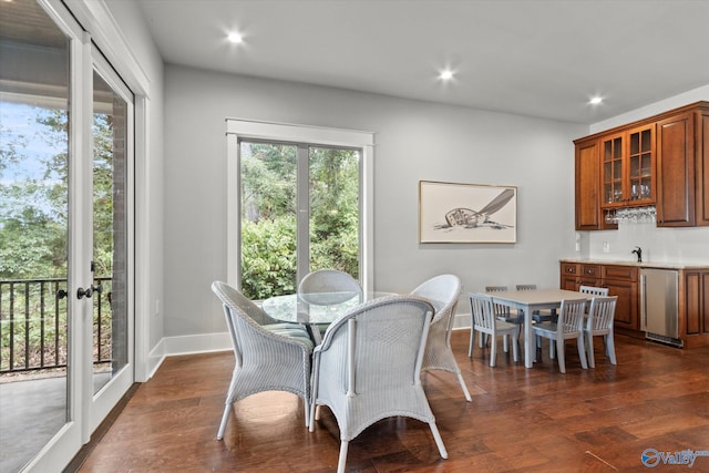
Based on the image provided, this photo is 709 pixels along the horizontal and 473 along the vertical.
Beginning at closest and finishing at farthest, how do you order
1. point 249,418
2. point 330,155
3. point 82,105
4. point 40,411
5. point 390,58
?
point 40,411 → point 82,105 → point 249,418 → point 390,58 → point 330,155

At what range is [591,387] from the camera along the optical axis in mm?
2982

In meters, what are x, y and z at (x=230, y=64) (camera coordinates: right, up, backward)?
(-1.23, 1.70, -3.88)

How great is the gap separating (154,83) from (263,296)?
2286 mm

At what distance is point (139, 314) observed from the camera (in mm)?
3041

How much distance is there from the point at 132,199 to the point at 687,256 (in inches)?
230

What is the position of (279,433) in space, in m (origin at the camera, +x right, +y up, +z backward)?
(-0.44, -1.15, -2.28)

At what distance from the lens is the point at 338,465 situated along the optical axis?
189 cm

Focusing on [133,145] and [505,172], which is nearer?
[133,145]

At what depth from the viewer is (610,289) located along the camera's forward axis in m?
4.80

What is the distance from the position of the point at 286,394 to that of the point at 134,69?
8.47ft

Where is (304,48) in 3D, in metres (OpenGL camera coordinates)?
(-0.46, 1.72, -3.56)

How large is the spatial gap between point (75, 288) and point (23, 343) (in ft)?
1.52

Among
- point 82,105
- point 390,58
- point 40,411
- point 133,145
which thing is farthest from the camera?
point 390,58

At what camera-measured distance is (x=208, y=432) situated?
2.29m

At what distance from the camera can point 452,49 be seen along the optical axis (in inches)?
141

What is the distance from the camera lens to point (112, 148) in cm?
270

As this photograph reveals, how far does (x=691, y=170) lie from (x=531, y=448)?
3904mm

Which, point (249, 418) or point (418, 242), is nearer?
point (249, 418)

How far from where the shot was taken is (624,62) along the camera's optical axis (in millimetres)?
3824

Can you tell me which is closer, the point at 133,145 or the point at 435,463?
the point at 435,463

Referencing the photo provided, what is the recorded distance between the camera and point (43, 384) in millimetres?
1777

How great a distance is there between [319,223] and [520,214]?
9.21 feet
